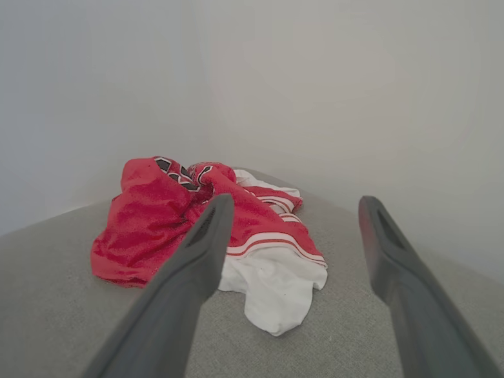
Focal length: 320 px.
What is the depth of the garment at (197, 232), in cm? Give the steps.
Actual size ≈ 24.7 cm
Opposite edges: (111, 204), (327, 274)
Size in pixels = √((327 − 111)² + (274 − 204)²) = 227 px
Depth = focal length × actual size ÷ size in pixels = 320 × 24.7 ÷ 227 = 34.8 cm
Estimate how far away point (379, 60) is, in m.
0.480
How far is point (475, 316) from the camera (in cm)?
28.4
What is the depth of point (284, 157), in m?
0.687
